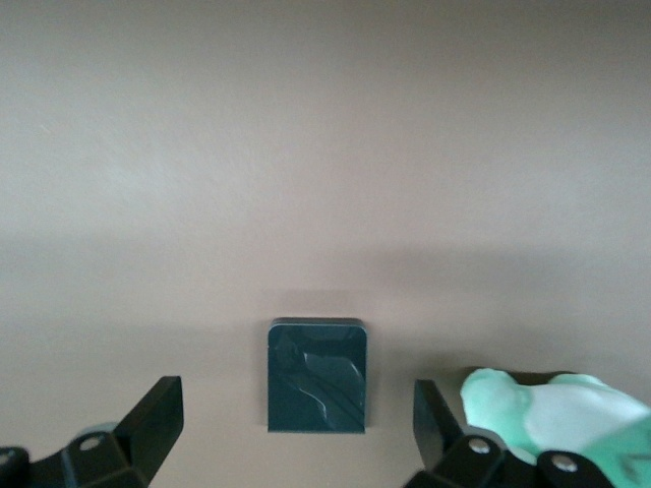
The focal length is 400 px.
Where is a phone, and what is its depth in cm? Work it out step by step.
Pixel: (316, 375)
Endpoints: (317, 318), (317, 432)
Size in the image = 432 - 318 = 114 px
True size ≈ 8.7 cm
Depth = focal length · true size / size in the image = 400 · 8.7 / 114 = 30.5 cm
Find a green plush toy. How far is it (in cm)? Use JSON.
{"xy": [554, 412], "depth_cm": 22.9}
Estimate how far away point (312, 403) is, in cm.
29.4
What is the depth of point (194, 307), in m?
0.299
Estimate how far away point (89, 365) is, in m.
0.303
